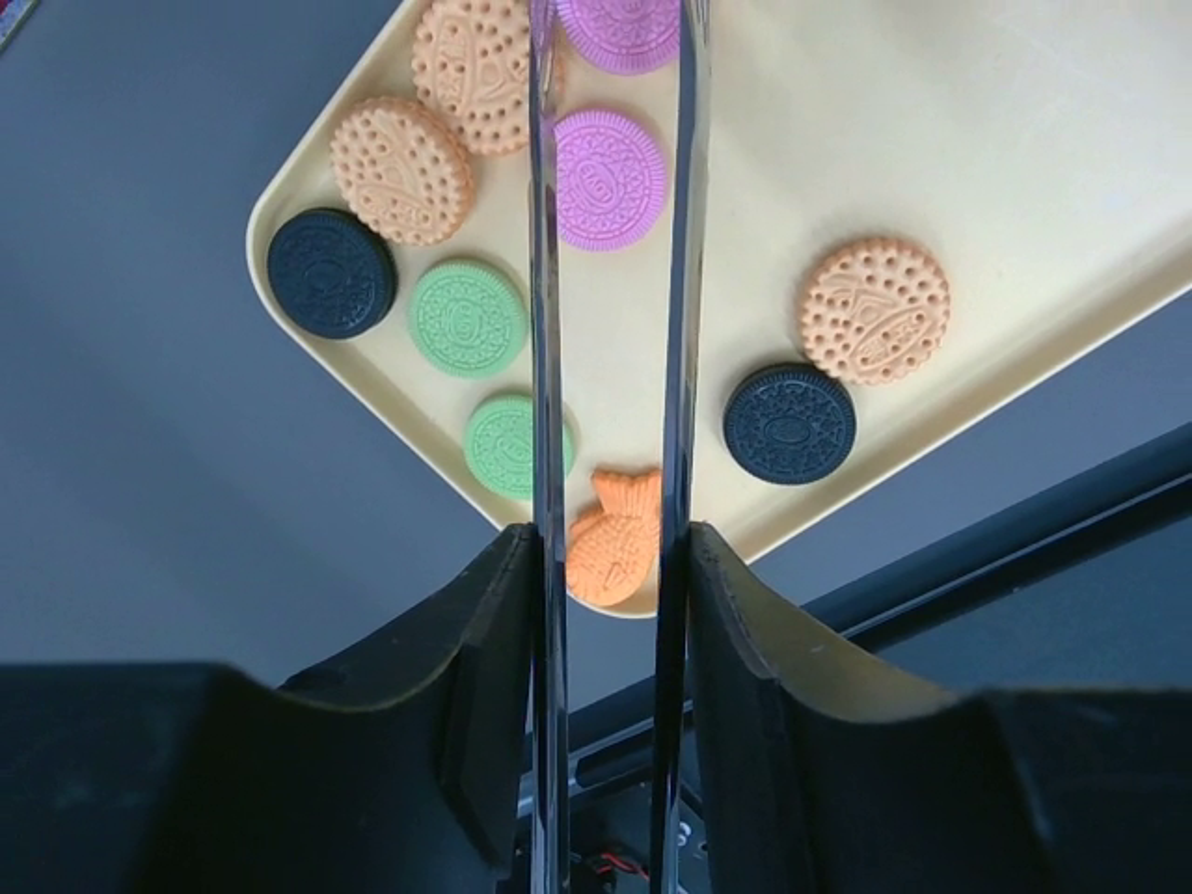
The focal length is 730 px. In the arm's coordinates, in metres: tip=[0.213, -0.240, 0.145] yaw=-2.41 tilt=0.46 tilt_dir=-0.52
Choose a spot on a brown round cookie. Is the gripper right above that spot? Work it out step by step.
Brown round cookie: at (876, 306)
Where the gripper would land: (668, 354)
Gap right in the picture ≈ 0.067 m
Gap up in the picture ≈ 0.023 m
Picture right, in the arm's axes = (cos(yaw), sin(yaw)) = (cos(-2.41), sin(-2.41)) = (-0.744, -0.668)
Picture up, in the arm's axes = (-sin(yaw), cos(yaw)) = (0.668, -0.744)
Move = gap right * picture right + gap up * picture up = 0.067 * (-0.744, -0.668) + 0.023 * (0.668, -0.744) = (-0.034, -0.062) m
Goal = tip + move = (0.213, -0.240) + (-0.034, -0.062) = (0.179, -0.302) m
Distance to move = sqrt((-0.034)^2 + (-0.062)^2) = 0.071 m
Lined up (within 0.02 m)? 0.071 >= 0.02, so no
